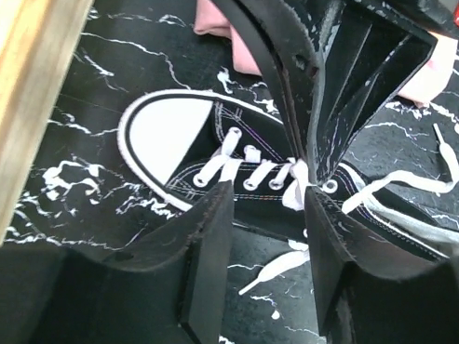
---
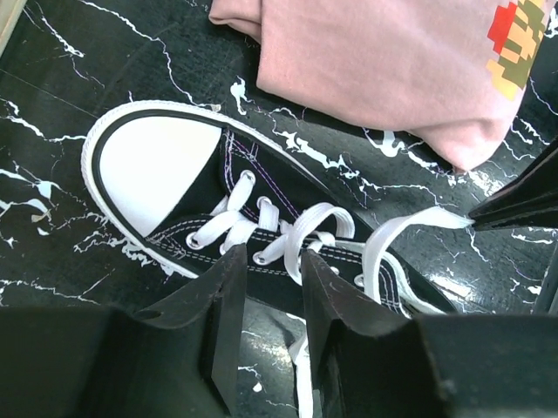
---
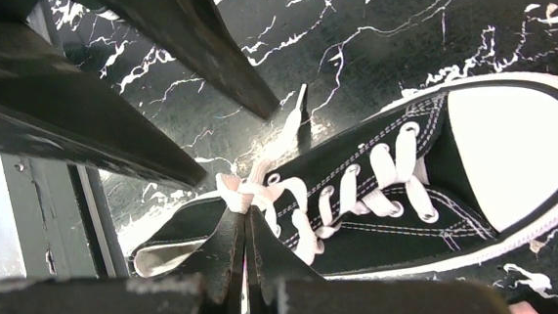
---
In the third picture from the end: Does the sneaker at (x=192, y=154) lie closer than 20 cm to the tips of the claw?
Yes.
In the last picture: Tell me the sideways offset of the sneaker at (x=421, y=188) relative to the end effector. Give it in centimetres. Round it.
Right: 8 cm.
